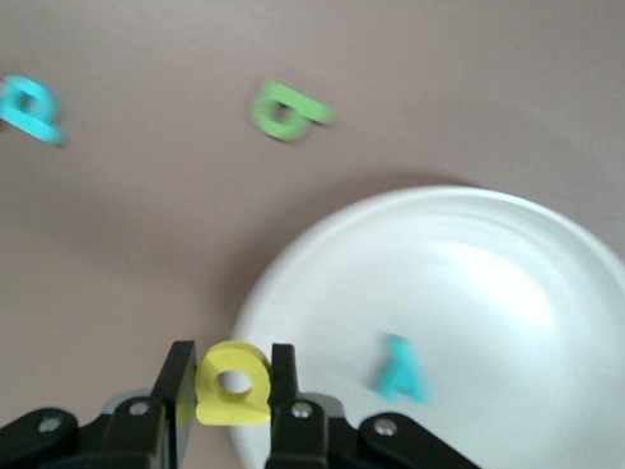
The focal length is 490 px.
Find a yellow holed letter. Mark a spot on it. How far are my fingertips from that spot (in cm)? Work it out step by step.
Where the fingertips would meet: pixel (235, 374), depth ≈ 16.4 cm
Yellow holed letter: pixel (220, 408), depth ≈ 15.4 cm
Forward = object depth − fingertip depth = 15.4 − 16.4 = -1.0 cm
Right of the fingertips ≈ -0.4 cm
Down from the fingertips ≈ 0.7 cm
Straight-line distance = √(forward² + right² + down²) = √((-1.0)² + (-0.4)² + 0.7²) = 1.3 cm
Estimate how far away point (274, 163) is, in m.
0.247
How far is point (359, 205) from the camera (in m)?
0.247
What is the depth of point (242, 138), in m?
0.246
